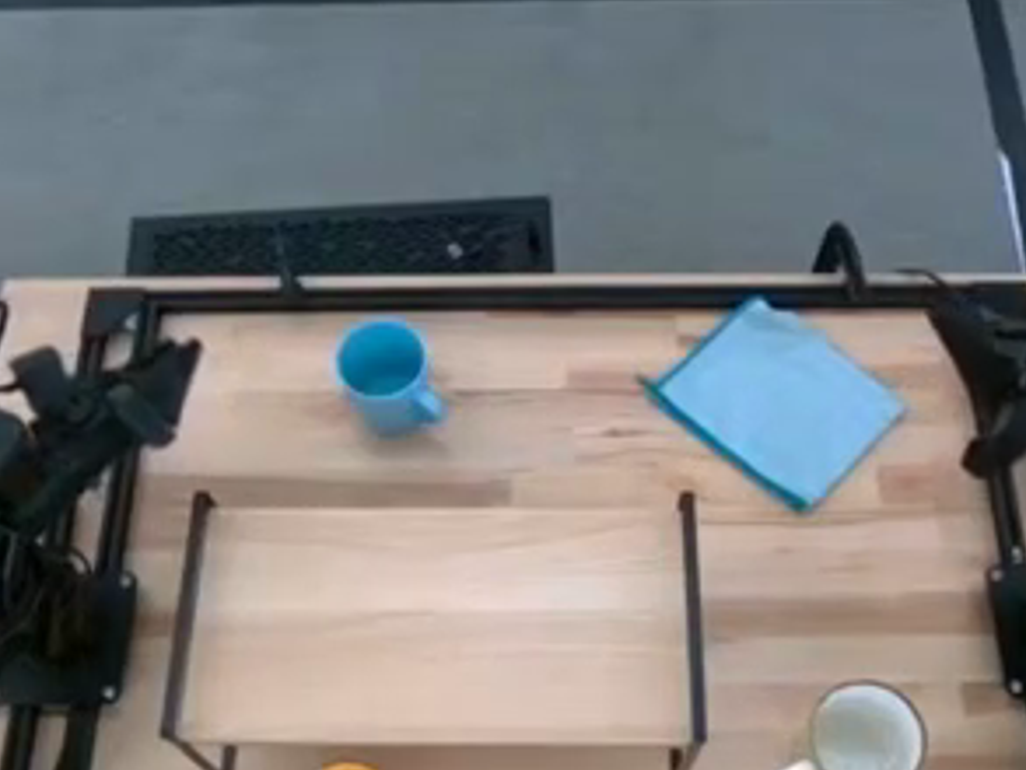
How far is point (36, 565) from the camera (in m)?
0.920
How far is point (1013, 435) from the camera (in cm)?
73.6
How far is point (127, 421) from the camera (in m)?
0.856
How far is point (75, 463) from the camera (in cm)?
89.3
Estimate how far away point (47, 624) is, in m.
0.928
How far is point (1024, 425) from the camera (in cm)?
73.2
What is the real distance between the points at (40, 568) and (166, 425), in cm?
17.5
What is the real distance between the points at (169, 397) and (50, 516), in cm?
13.2
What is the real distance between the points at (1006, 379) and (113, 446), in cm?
69.0
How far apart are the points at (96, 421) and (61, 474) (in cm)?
5.0
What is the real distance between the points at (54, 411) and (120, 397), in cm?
7.9
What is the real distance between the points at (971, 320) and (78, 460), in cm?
69.7
